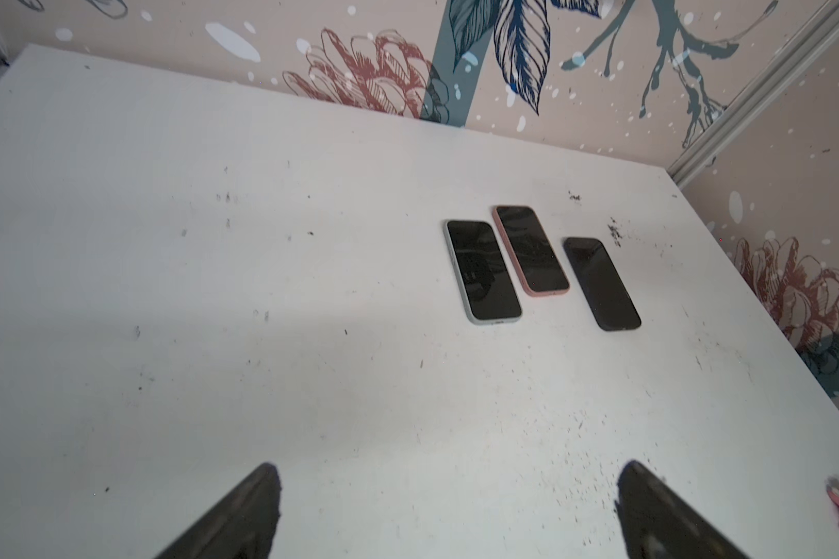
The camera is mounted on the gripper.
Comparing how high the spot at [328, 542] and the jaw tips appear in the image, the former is lower.
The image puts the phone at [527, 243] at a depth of 19.8 inches.
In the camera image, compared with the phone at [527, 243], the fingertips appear lower.
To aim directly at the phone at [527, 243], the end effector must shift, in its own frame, down.
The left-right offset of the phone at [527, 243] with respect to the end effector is 4.8 inches to the right.
